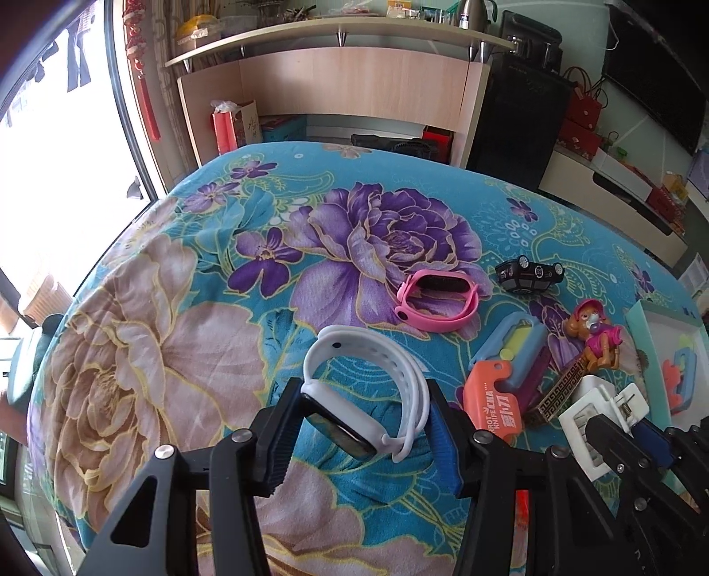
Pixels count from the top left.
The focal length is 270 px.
Distance between the white watch located at 367,394 and the spot at 161,461 please
Use millimetres.
Answer:
around 126 mm
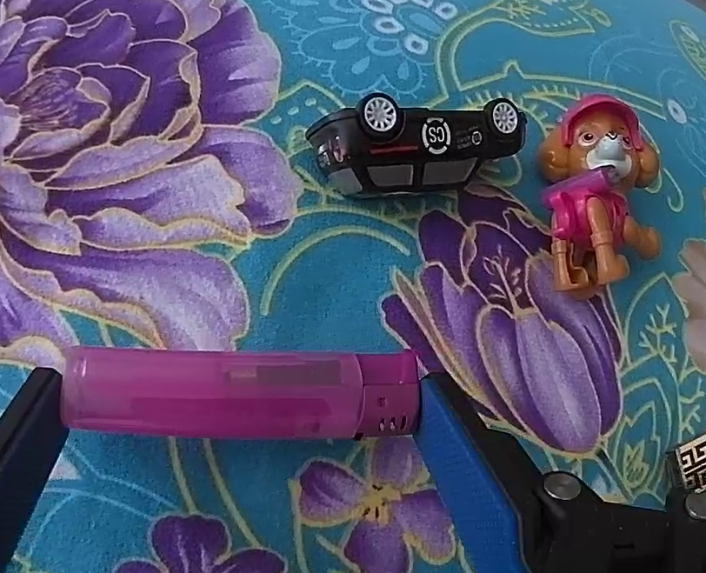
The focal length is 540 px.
Distance between the black toy car located at 418,144 and the translucent pink plastic lighter located at 227,392 please
Use millimetres.
Answer:
around 89 mm
